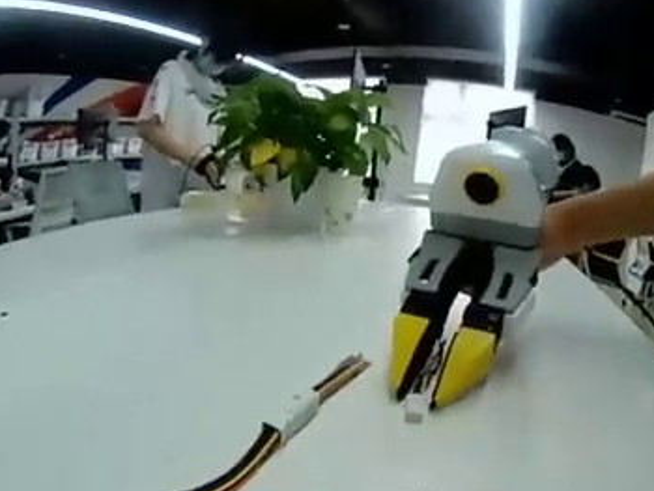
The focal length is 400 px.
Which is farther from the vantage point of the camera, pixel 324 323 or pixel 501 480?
pixel 324 323

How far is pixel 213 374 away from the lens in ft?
0.696

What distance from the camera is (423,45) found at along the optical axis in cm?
496.5

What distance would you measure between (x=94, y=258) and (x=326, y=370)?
18.05 inches

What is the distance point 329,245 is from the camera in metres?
0.633

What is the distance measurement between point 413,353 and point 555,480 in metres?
0.100

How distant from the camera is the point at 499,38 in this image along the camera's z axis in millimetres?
4158

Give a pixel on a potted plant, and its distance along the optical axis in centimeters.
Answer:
(301, 140), 69.7 centimeters

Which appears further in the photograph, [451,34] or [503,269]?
[451,34]

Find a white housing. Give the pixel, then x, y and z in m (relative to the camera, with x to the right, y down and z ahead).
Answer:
(299,413), at (-0.014, 0.075, 0.166)

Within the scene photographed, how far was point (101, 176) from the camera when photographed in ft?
7.947

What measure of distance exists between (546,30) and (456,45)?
1.398 metres

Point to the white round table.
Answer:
(25, 430)

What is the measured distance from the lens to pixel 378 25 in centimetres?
463.6

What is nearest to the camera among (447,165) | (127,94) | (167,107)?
(447,165)

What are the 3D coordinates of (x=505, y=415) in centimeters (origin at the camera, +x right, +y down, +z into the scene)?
(9.2, 8.6, 17.5)

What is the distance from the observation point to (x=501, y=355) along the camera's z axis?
0.252 metres

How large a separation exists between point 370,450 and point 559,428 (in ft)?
0.338

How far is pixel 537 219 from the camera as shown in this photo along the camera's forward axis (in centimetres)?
23.0

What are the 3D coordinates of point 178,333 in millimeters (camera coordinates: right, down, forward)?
(-108, 58, 266)
